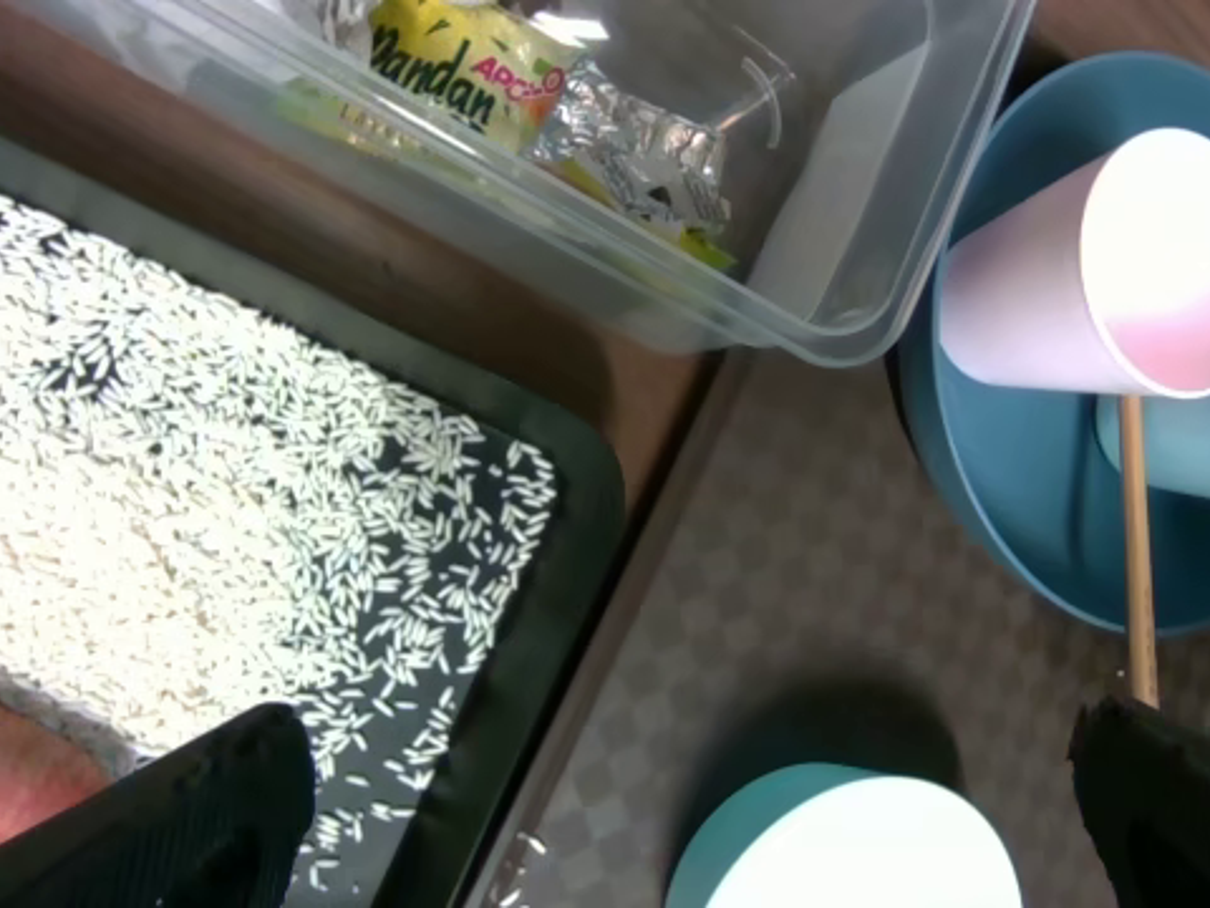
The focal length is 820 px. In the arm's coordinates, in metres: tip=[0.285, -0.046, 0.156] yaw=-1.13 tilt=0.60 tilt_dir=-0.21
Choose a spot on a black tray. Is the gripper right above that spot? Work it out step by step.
Black tray: at (543, 644)
Going straight down, the gripper lands at: (475, 572)
Error right in the image ≈ 0.021 m
Error up in the image ≈ -0.022 m
Image right, in the arm's axes = (cos(yaw), sin(yaw)) = (cos(-1.13), sin(-1.13)) = (0.427, -0.904)
Image up, in the arm's axes = (-sin(yaw), cos(yaw)) = (0.904, 0.427)
Move = error right * image right + error up * image up = 0.021 * (0.427, -0.904) + (-0.022) * (0.904, 0.427) = (-0.011, -0.028) m
Goal = tip + move = (0.285, -0.046) + (-0.011, -0.028) = (0.274, -0.074) m
Length of the move = sqrt((-0.011)^2 + (-0.028)^2) = 0.030 m
Lined up (within 0.02 m)? 0.030 >= 0.02, so no
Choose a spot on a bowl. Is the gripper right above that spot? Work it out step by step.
Bowl: at (1014, 462)
Going straight down, the gripper lands at: (475, 572)
Error right in the image ≈ 0.202 m
Error up in the image ≈ 0.035 m
Image right, in the arm's axes = (cos(yaw), sin(yaw)) = (cos(-1.13), sin(-1.13)) = (0.427, -0.904)
Image up, in the arm's axes = (-sin(yaw), cos(yaw)) = (0.904, 0.427)
Move = error right * image right + error up * image up = 0.202 * (0.427, -0.904) + 0.035 * (0.904, 0.427) = (0.118, -0.168) m
Goal = tip + move = (0.285, -0.046) + (0.118, -0.168) = (0.403, -0.214) m
Length of the move = sqrt(0.118^2 + (-0.168)^2) = 0.205 m
Lined up (within 0.02 m)? 0.205 >= 0.02, so no
